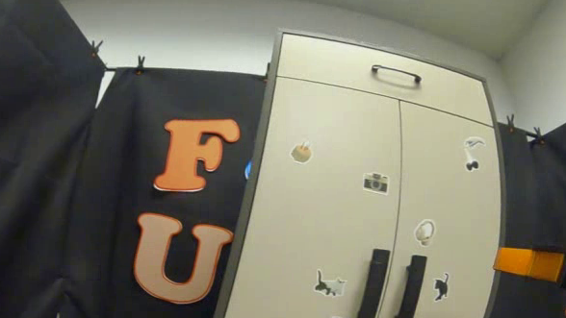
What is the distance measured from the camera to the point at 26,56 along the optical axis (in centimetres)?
58.6

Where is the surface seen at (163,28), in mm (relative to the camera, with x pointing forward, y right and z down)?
(1881, -775, -1077)

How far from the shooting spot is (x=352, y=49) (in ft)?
2.232

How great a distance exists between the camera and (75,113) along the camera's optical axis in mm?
925

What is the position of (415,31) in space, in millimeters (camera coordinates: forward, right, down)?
(2083, 1099, -1132)

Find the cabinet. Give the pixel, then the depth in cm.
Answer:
(324, 219), 51.0 cm

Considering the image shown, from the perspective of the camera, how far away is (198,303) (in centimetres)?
89.1

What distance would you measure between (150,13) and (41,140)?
5.553 ft

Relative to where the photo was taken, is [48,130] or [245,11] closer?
[48,130]

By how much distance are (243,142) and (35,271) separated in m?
0.897

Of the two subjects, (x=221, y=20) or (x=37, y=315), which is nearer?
(x=37, y=315)

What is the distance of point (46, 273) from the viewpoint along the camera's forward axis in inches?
29.12

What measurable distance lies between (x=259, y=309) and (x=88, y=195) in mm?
836

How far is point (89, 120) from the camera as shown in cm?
101.8

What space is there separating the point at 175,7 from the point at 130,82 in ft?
4.025

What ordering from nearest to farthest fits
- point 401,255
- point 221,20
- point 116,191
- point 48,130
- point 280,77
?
point 401,255, point 280,77, point 48,130, point 116,191, point 221,20

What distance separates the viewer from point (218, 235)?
3.163ft

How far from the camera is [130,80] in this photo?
1.172 metres
